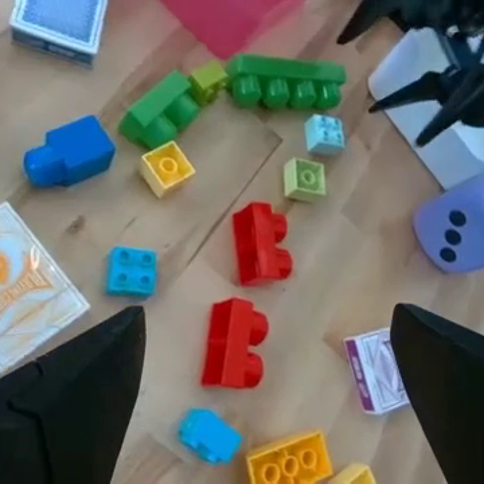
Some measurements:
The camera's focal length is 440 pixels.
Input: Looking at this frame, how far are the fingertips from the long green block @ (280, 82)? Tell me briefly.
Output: About 35.1 centimeters from the long green block @ (280, 82).
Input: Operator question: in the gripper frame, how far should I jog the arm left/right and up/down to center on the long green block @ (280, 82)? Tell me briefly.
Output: Go 3.4 centimeters right and 6.1 centimeters up.
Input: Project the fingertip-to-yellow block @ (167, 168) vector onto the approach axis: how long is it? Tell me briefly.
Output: 25.4 centimeters along the approach axis.
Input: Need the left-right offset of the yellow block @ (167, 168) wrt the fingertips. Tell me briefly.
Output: 6.3 centimeters left to line up with the yellow block @ (167, 168).
